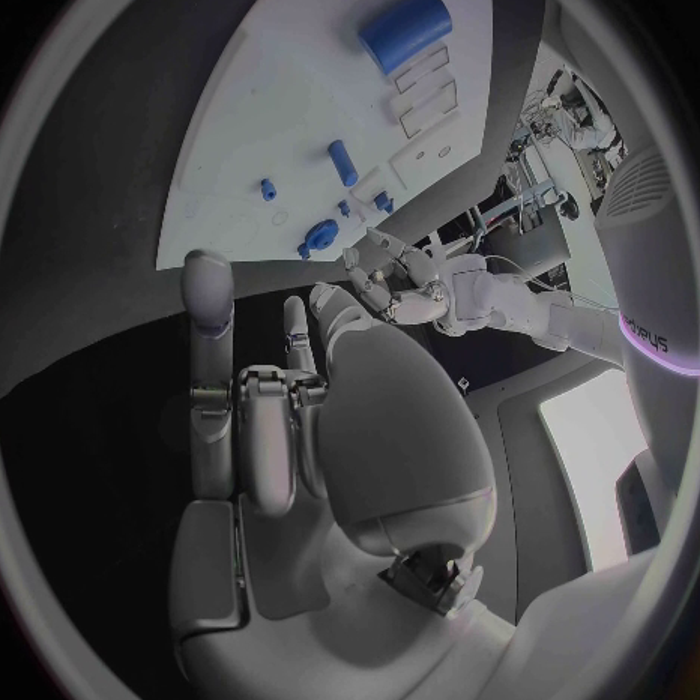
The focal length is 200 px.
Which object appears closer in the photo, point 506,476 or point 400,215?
point 400,215

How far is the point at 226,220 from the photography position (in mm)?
184

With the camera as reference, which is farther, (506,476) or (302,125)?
(506,476)

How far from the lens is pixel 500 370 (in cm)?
227.7

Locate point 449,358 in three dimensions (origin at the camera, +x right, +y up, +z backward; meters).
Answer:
(1.409, -0.093, -2.659)

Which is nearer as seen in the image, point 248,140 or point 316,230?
point 248,140

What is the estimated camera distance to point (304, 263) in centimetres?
43.2

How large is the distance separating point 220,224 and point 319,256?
10.23 inches

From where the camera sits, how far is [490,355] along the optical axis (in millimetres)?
2364

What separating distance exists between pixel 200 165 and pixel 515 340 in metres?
3.129

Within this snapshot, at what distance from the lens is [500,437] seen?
1598 mm

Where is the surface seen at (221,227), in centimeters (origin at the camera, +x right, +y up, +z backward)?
(-14.8, 11.4, -18.8)

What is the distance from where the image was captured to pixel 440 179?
0.342m

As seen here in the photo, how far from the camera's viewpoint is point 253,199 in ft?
0.552

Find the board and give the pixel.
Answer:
[272, 125]

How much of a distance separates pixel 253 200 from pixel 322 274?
1.249 feet

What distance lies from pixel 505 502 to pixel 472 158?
70.30 inches

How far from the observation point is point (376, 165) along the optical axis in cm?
23.2
